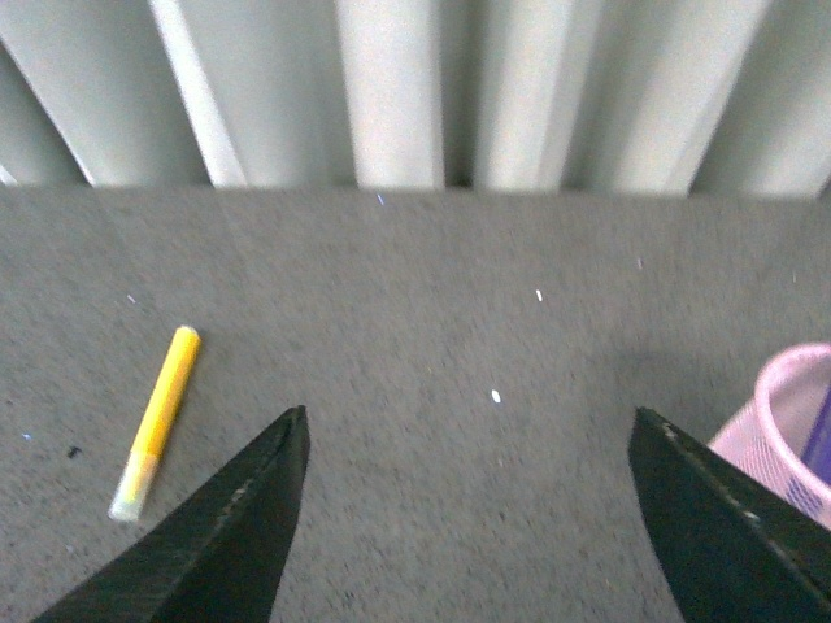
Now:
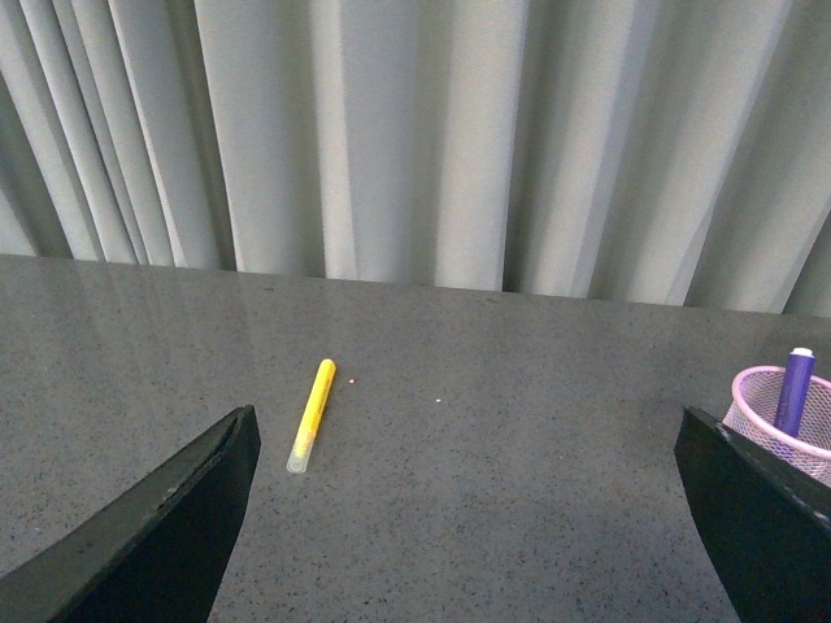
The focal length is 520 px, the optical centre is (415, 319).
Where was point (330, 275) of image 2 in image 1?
[213, 181]
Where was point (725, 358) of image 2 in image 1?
[738, 275]
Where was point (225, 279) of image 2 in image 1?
[66, 200]
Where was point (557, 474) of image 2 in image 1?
[493, 492]
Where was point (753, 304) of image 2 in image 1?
[785, 183]
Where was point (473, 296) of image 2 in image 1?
[405, 198]
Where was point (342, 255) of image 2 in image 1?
[219, 153]
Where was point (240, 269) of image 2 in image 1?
[90, 181]
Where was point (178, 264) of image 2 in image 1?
[8, 178]
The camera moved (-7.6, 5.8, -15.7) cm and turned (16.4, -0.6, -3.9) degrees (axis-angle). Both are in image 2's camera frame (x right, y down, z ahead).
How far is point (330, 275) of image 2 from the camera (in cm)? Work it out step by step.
In image 1: (213, 181)
Lens distortion: small
Without the rotation = (213, 181) rotated by (-16.4, 0.6, 3.9) degrees = (231, 321)
Disparity in x = 231 - 330 = -99 px
Pixels from centre = 231 - 415 = -184 px
Depth = (focal length * move right - pixels from centre * move ahead) / disparity = (520 * (-7.6) - (-184) * (-15.7)) / (-99) = (-3952 - 2888.8) / (-99) = -6840.8 / (-99) = 69.1 cm
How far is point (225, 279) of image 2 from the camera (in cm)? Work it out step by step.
In image 1: (66, 200)
Lens distortion: small
Without the rotation = (66, 200) rotated by (-16.4, 0.6, 3.9) degrees = (87, 329)
Disparity in x = 87 - 225 = -138 px
Pixels from centre = 87 - 415 = -328 px
Depth = (focal length * move right - pixels from centre * move ahead) / disparity = (520 * (-7.6) - (-328) * (-15.7)) / (-138) = (-3952 - 5149.6) / (-138) = -9101.6 / (-138) = 66.0 cm
